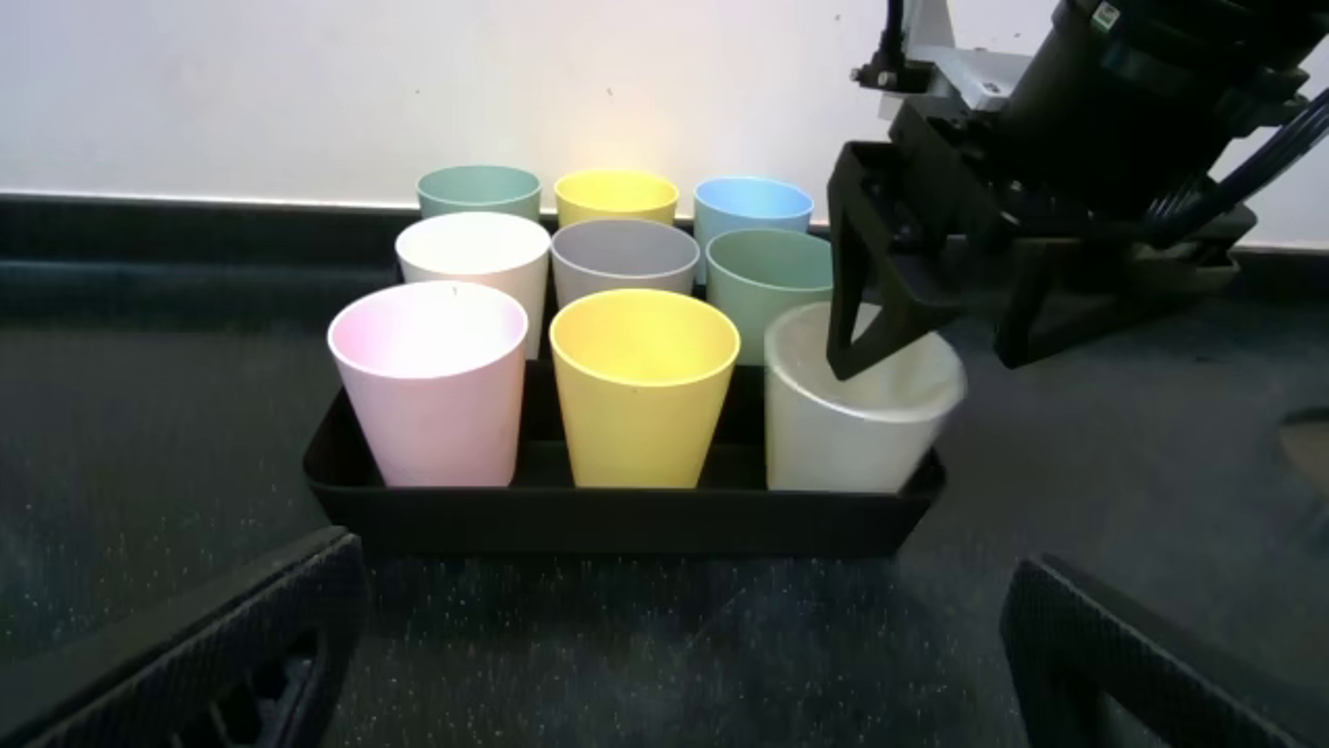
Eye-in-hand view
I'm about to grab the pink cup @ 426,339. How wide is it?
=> 2.6 inches
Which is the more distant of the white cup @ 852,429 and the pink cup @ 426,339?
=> The pink cup
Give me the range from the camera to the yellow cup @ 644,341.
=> 11.7 inches
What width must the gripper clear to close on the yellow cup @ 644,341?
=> 2.5 inches
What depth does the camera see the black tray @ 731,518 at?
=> 10.7 inches
